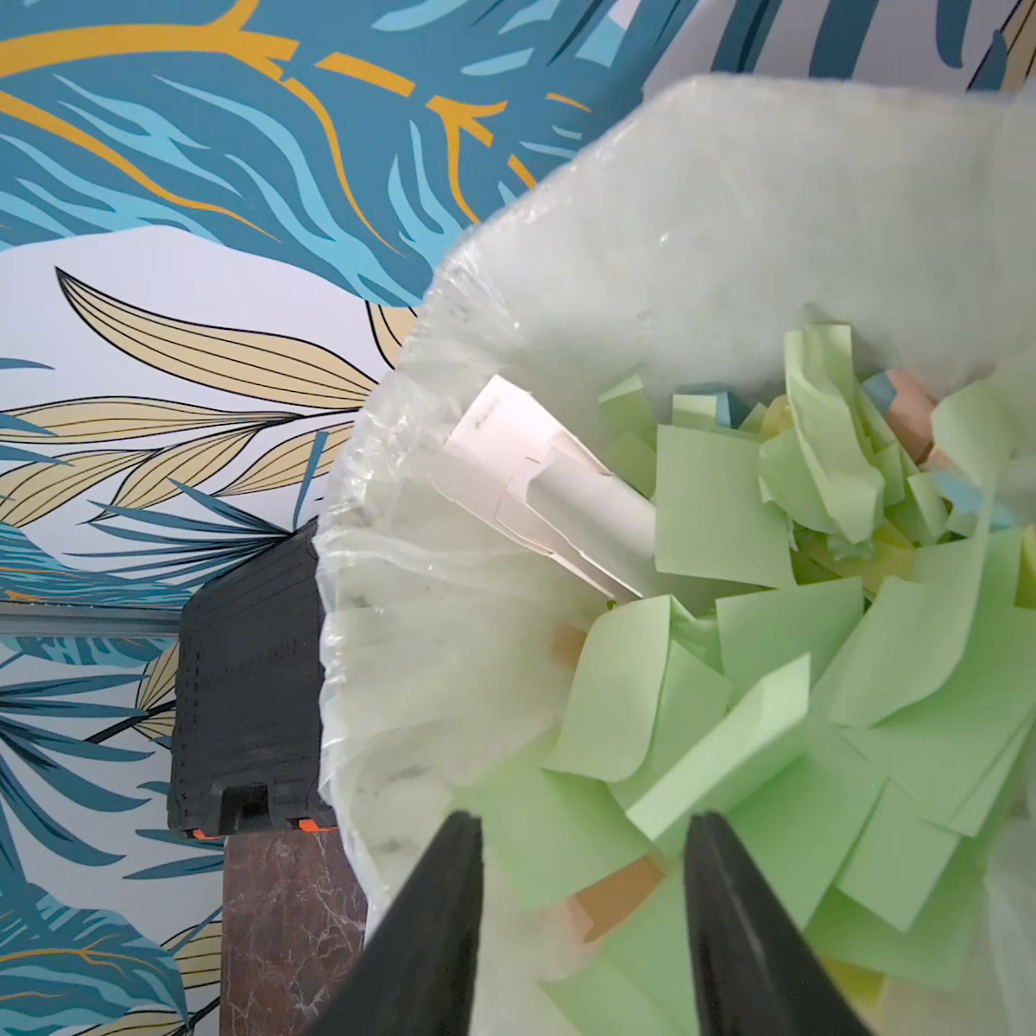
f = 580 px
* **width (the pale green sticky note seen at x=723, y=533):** 1.9in
